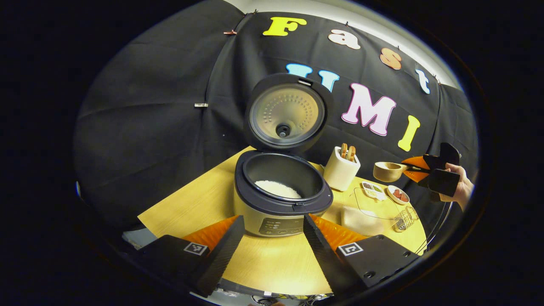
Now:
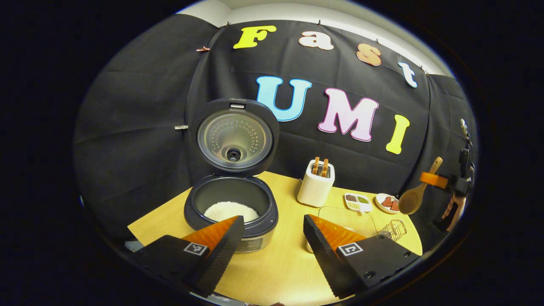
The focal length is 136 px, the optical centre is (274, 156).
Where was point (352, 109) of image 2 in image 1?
[372, 104]
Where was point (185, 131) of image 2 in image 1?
[204, 110]
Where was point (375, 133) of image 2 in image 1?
[390, 129]
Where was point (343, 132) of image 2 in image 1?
[363, 125]
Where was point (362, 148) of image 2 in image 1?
[378, 142]
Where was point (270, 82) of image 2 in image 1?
[299, 70]
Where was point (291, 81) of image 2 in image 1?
[320, 72]
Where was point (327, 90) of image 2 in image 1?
[352, 84]
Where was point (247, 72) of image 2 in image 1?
[277, 58]
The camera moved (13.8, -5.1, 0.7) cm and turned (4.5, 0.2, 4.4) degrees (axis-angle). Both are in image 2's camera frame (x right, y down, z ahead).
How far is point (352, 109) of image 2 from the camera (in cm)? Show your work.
In image 1: (372, 104)
Lens distortion: too large to triangulate
Estimated depth ≈ 65.1 cm
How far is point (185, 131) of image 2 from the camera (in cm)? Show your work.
In image 1: (204, 110)
Lens distortion: too large to triangulate
Estimated depth ≈ 82.6 cm
